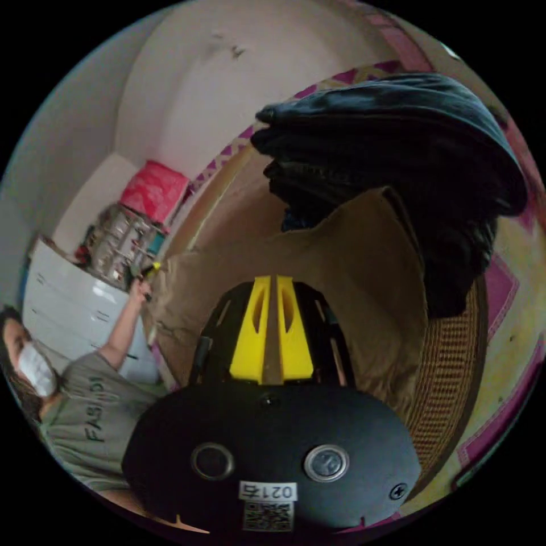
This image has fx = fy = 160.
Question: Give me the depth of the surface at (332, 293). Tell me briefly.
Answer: Estimated at 22.7 cm.

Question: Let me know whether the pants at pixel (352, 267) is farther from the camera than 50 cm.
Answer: No

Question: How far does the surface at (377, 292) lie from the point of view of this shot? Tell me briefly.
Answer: Its depth is about 18.5 cm.

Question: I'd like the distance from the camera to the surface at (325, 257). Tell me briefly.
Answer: The surface at (325, 257) sits about 25.7 cm away.

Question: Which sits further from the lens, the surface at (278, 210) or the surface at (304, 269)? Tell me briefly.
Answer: The surface at (278, 210) sits farther back.

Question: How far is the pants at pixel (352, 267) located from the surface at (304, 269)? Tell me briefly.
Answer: 8.2 cm or so.

